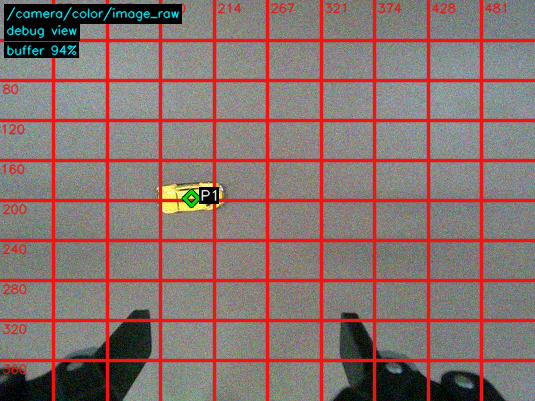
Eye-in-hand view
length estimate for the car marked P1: 4 inches.
